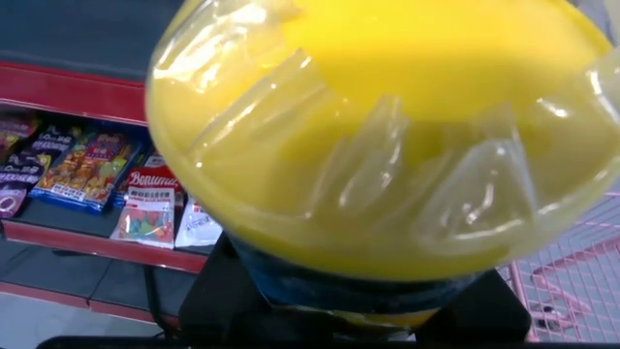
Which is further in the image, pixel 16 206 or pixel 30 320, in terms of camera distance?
pixel 30 320

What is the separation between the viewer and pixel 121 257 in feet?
2.145

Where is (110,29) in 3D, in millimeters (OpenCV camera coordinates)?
(-210, -154, 338)

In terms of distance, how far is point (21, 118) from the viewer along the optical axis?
2.628 feet

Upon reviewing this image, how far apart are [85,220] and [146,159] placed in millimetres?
174

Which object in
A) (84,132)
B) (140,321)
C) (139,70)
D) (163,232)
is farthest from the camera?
(140,321)

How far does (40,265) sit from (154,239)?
676 mm

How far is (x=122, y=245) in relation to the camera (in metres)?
0.637

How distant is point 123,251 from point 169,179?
168mm

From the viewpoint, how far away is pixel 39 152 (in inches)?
29.19

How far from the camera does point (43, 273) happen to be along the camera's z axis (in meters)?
0.992

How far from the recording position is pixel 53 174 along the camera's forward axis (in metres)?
0.684

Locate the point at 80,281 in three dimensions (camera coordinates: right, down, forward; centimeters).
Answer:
(-70.1, 33.2, 98.2)

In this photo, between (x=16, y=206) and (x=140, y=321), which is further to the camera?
(x=140, y=321)

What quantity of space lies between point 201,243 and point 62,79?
1.340 ft

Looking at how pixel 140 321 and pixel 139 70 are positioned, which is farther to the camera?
pixel 140 321

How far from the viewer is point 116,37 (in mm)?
328

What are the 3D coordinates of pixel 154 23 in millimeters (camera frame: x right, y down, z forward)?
(-168, -165, 348)

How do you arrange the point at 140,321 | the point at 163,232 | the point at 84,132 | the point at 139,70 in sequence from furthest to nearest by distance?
the point at 140,321
the point at 84,132
the point at 163,232
the point at 139,70

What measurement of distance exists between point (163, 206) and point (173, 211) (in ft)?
0.078

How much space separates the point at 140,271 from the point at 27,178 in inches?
17.09

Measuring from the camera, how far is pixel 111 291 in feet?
3.174

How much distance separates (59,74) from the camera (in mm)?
293
